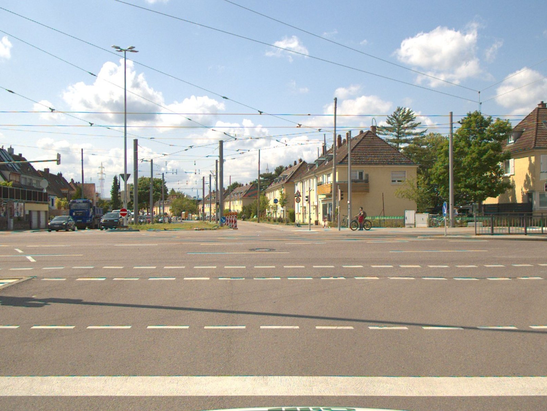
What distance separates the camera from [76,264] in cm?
1353

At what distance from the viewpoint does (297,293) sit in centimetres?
944

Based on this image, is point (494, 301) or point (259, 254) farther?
point (259, 254)

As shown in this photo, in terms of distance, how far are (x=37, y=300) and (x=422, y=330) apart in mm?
5939

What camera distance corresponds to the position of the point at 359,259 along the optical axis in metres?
14.4

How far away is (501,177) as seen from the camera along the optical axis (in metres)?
50.3

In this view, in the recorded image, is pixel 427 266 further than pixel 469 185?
No

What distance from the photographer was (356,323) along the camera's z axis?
7295 millimetres

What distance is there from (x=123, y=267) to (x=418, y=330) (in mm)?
7917

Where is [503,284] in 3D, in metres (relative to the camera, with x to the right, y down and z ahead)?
(4.49, 1.46, 10.70)

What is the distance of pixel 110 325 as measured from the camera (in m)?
7.07

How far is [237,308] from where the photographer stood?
26.7 feet

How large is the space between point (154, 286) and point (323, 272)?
3.82 metres

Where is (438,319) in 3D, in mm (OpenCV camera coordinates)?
(2259, 1485, 7514)

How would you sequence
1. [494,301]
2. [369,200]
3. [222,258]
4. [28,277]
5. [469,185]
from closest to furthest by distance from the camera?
[494,301] → [28,277] → [222,258] → [469,185] → [369,200]

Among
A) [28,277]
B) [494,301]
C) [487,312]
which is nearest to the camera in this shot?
[487,312]

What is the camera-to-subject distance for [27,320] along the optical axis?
7374mm

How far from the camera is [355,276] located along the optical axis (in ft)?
37.7

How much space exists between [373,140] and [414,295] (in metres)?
53.9

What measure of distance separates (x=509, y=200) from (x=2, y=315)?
48173mm

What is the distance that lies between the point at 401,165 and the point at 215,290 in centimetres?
5281

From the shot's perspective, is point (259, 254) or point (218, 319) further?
point (259, 254)

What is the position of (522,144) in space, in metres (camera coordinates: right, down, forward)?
(21.39, -5.03, 47.12)
